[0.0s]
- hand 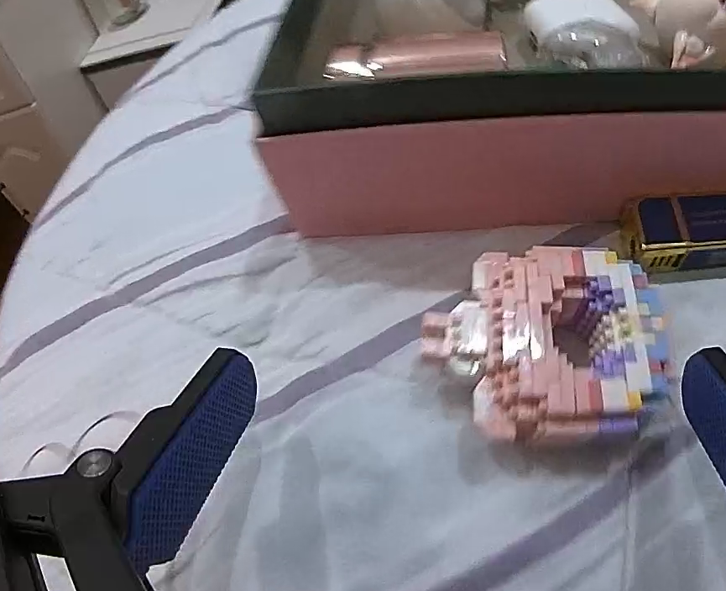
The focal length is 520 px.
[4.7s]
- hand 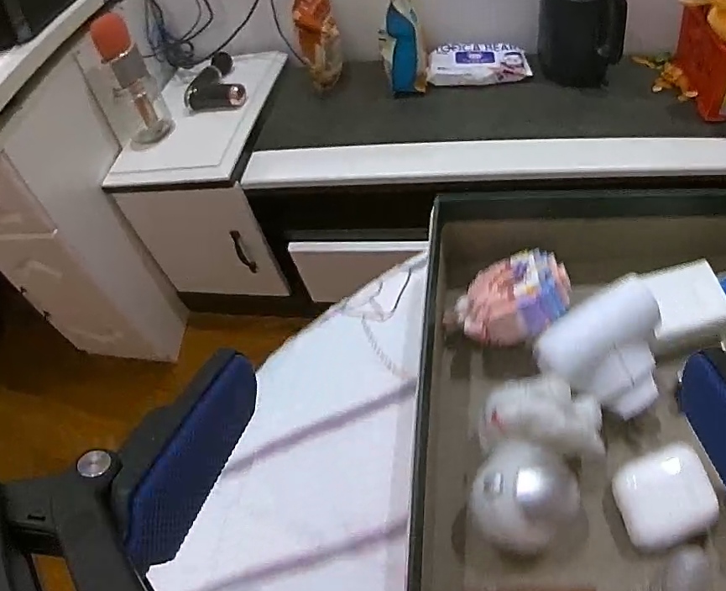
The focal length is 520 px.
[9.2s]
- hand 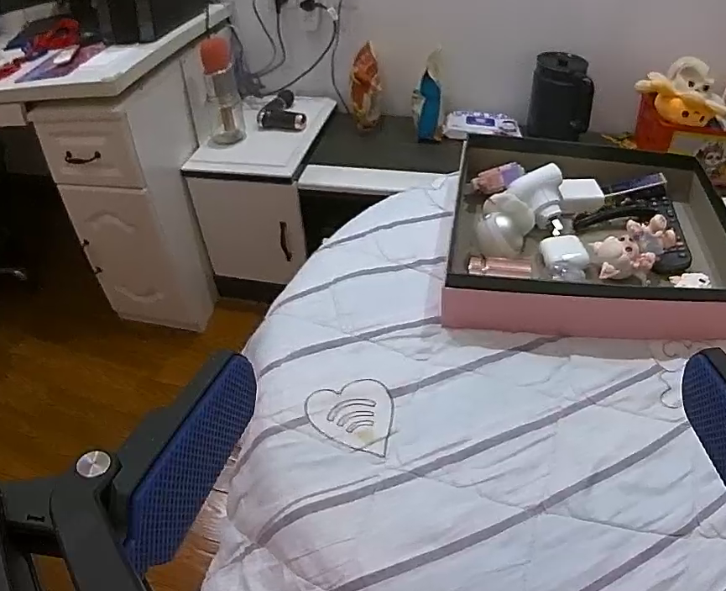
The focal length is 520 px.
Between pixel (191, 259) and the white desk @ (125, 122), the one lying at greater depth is pixel (191, 259).
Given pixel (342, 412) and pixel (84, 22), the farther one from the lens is pixel (84, 22).
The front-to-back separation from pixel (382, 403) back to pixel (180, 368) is 95.2 centimeters.
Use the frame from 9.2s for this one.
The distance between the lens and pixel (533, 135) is 122.3 centimeters.
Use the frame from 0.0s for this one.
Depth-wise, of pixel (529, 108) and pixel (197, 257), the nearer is pixel (529, 108).
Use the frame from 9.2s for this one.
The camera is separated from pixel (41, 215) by 185.5 centimeters.
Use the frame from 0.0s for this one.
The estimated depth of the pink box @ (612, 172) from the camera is 13.0 centimeters.
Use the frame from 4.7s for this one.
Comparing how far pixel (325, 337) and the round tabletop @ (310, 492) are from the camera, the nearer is the round tabletop @ (310, 492).
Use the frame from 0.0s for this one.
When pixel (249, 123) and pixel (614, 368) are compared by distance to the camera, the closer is pixel (614, 368).
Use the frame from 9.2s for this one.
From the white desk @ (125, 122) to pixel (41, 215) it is 125.6 centimeters.
